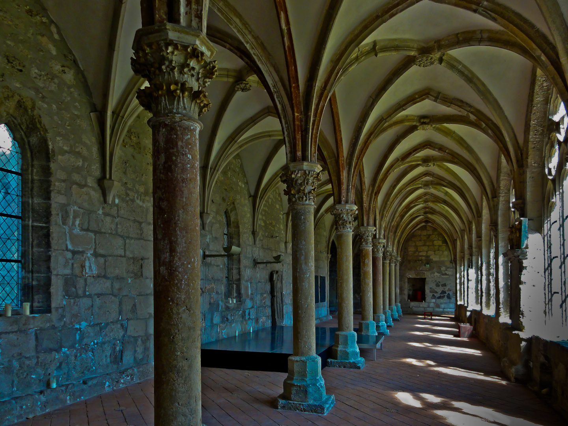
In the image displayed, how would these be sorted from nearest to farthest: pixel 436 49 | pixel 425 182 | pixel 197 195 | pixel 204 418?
pixel 197 195 < pixel 204 418 < pixel 436 49 < pixel 425 182

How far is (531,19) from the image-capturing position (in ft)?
19.3

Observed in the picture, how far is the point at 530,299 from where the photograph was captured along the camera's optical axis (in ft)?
26.0

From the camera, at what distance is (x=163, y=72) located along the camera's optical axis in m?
3.27

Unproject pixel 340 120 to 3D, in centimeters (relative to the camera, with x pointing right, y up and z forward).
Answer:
(125, 202, 932)

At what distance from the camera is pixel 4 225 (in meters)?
5.68

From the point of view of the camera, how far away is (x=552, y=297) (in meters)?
7.21

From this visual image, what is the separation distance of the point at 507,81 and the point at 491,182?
4508 millimetres

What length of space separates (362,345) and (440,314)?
20.2 meters

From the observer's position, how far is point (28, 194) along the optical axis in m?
5.84

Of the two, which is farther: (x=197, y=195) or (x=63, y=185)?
(x=63, y=185)

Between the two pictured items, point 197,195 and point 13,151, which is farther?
point 13,151

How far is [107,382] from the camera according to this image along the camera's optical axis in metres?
6.52

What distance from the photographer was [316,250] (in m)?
21.9

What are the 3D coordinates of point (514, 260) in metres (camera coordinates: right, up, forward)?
(4.53, -0.93, 8.38)

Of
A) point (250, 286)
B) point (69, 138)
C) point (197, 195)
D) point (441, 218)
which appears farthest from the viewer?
point (441, 218)

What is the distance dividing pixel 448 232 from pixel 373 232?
1683 cm

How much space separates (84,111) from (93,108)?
20cm

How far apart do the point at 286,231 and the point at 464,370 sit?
888 centimetres

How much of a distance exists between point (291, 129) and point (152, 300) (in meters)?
4.23

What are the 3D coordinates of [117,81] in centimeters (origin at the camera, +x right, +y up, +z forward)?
(-270, 213, 690)

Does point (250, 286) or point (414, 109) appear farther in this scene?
point (250, 286)

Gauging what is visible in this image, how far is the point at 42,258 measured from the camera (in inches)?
230
